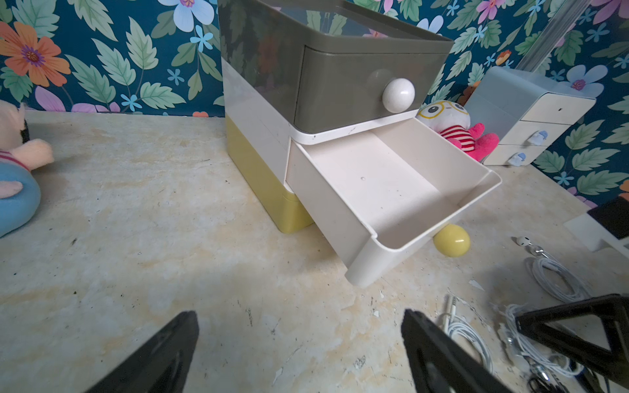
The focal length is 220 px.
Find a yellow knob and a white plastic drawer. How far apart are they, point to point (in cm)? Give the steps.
Yellow knob: at (450, 240), depth ≈ 18.6 cm
White plastic drawer: at (525, 128), depth ≈ 46.7 cm
Gap across the image ≈ 38.8 cm
Depth gap = 46.7 - 18.6 = 28.1 cm
Straight-line distance = √(gap across the image² + depth gap²) = √(38.8² + 28.1²) = 47.9 cm
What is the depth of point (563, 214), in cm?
46.6
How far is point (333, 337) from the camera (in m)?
0.23
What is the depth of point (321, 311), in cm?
24.2
